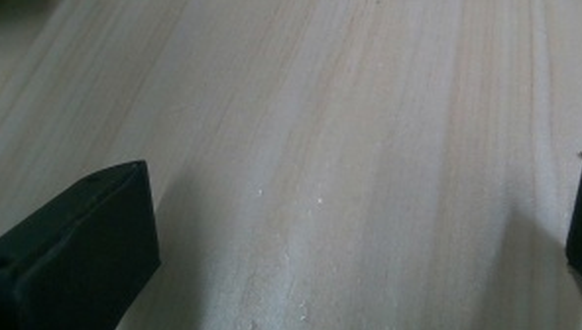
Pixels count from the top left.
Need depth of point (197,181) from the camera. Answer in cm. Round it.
It's 11 cm away.
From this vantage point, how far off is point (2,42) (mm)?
Maybe 129 mm.
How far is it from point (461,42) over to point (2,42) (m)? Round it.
Around 0.13 m.
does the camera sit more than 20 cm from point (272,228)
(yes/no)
no
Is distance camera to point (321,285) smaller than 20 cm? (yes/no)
yes
